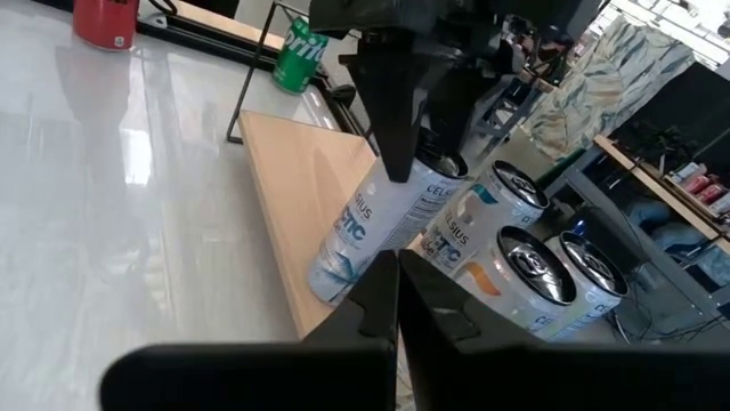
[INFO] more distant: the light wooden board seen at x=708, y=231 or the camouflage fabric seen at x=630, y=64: the camouflage fabric
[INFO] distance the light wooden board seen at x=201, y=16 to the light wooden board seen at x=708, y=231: 274.4 cm
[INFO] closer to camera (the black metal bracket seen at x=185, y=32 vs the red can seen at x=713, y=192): the black metal bracket
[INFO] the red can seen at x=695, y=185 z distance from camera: 248.7 cm
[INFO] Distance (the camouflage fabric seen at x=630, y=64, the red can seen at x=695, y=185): 165.5 cm
